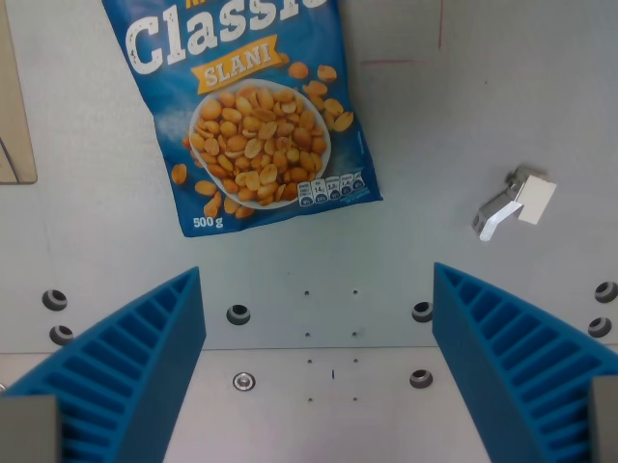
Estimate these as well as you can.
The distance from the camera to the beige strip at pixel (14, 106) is 12.9 inches.
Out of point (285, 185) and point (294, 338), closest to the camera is point (285, 185).
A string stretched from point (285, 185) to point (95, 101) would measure 4.5 inches.
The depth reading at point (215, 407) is 16.3 inches.
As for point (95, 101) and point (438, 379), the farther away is point (438, 379).
